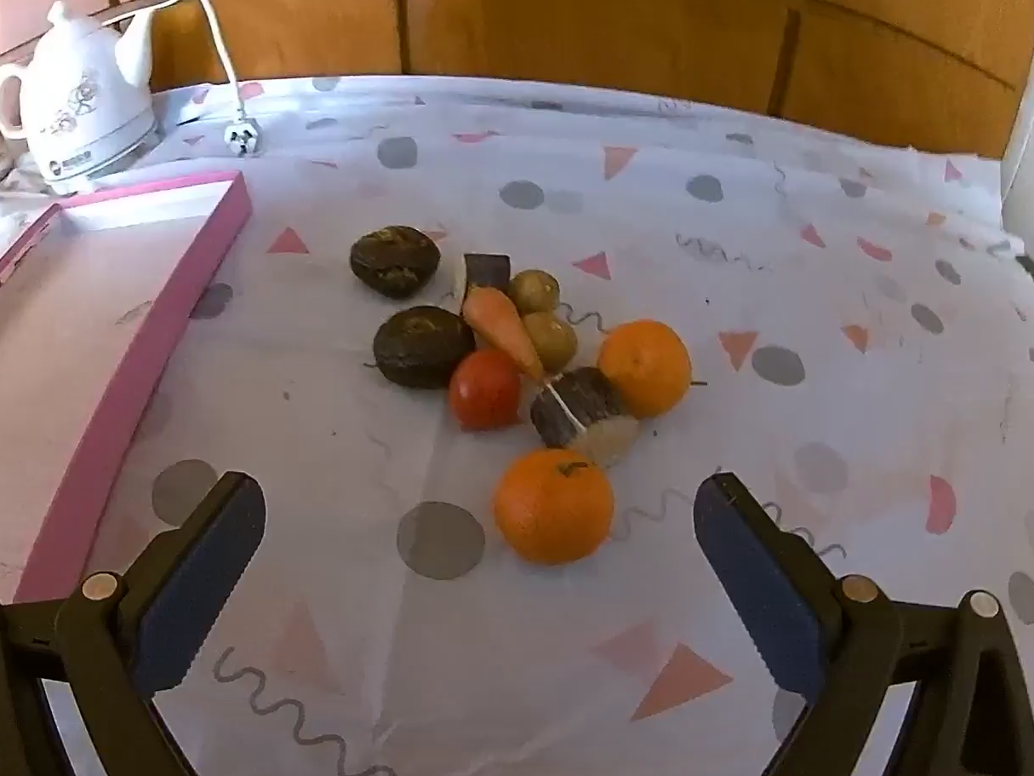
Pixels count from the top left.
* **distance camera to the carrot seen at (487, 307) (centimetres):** 23
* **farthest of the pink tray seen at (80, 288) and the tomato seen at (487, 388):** pink tray
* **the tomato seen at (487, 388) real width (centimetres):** 3
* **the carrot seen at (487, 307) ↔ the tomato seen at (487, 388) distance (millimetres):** 41
